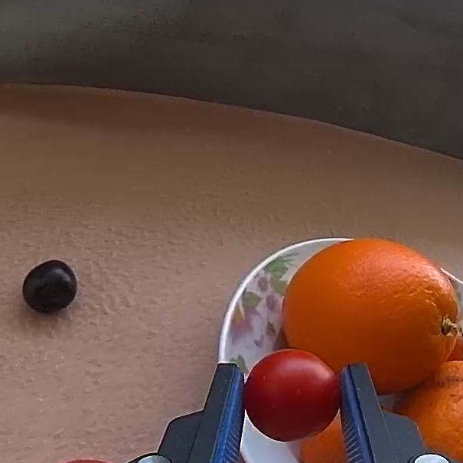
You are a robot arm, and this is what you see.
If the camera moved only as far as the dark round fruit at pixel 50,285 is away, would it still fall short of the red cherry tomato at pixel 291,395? no
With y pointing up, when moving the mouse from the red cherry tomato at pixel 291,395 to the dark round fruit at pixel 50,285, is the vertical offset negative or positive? positive
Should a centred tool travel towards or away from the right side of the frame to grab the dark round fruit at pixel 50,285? away from
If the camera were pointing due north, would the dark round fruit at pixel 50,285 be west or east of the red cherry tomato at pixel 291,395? west
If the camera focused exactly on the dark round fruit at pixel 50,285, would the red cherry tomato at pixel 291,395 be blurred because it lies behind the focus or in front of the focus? in front of the focus
